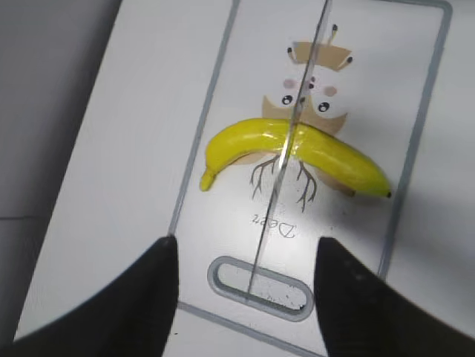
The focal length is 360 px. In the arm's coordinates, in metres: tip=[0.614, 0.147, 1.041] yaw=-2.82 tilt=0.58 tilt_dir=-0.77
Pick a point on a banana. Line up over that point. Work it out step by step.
Banana: at (297, 152)
Where the gripper would land: (315, 237)
Error right in the picture ≈ -0.011 m
Error up in the picture ≈ 0.080 m
Picture right, in the arm's axes = (cos(yaw), sin(yaw)) = (cos(-2.82), sin(-2.82)) = (-0.949, -0.316)
Picture up, in the arm's axes = (-sin(yaw), cos(yaw)) = (0.316, -0.949)
Move = error right × picture right + error up × picture up = -0.011 × (-0.949, -0.316) + 0.080 × (0.316, -0.949) = (0.036, -0.072) m
Target = tip + move = (0.614, 0.147) + (0.036, -0.072) = (0.650, 0.075) m
Distance to move = √(0.036² + (-0.072)²) = 0.080 m
Lined up already (within 0.02 m)? 0.080 ≥ 0.02, so no
